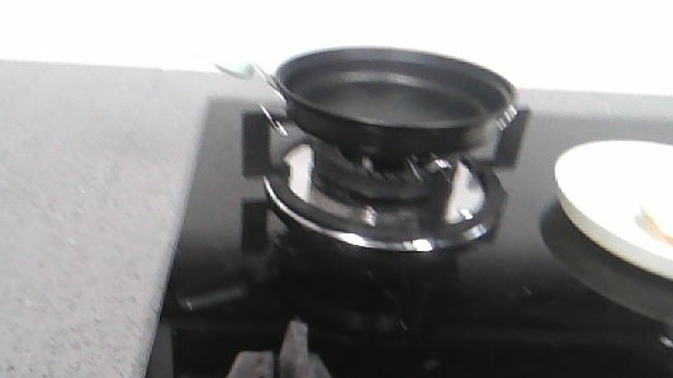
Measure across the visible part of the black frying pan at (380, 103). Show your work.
Real size ≈ 14.6 cm
Edge pixels: (287, 104), (511, 104)
Size in pixels = 511 - 287 = 224 px
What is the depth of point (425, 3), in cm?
67.1
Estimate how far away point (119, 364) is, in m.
0.318
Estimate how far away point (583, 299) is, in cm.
37.7
